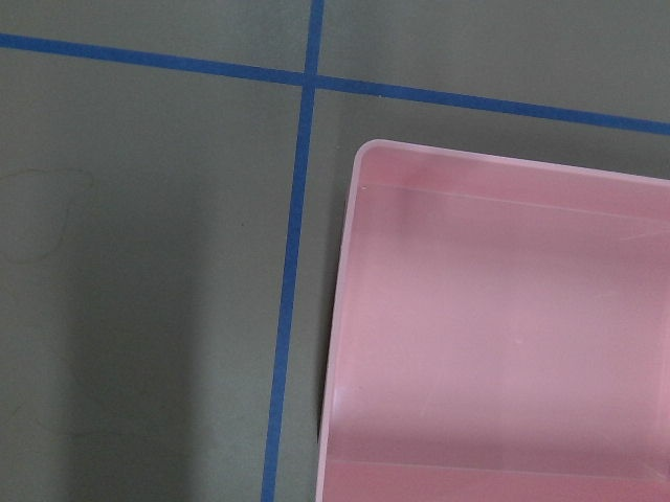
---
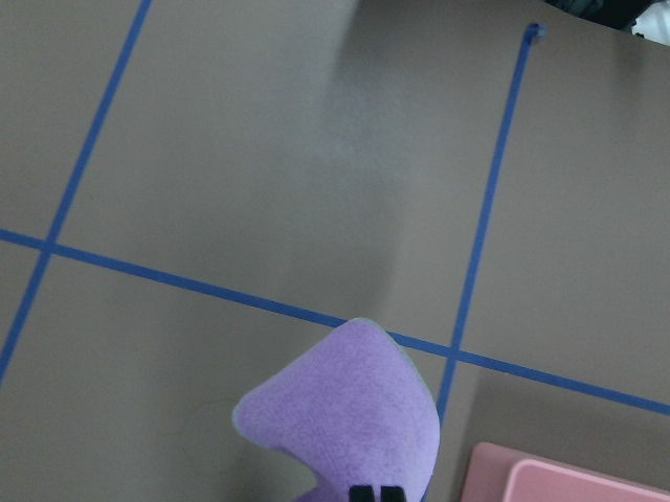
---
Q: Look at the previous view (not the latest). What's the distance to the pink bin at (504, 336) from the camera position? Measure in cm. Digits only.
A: 39.6
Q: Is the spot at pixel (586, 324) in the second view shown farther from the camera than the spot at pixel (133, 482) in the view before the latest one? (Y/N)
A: Y
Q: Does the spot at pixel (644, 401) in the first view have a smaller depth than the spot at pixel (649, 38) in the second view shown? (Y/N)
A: Y
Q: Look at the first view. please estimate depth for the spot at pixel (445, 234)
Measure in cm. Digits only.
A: 39.0
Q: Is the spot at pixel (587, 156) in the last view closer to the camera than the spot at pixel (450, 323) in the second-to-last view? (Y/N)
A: N
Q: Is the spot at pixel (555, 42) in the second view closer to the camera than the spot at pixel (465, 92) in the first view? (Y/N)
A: N
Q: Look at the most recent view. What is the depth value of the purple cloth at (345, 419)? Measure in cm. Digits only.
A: 21.4
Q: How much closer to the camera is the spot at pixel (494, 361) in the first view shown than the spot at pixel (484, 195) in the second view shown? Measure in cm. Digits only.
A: 10.9
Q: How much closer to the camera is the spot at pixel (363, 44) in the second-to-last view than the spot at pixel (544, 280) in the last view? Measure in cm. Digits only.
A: 11.1
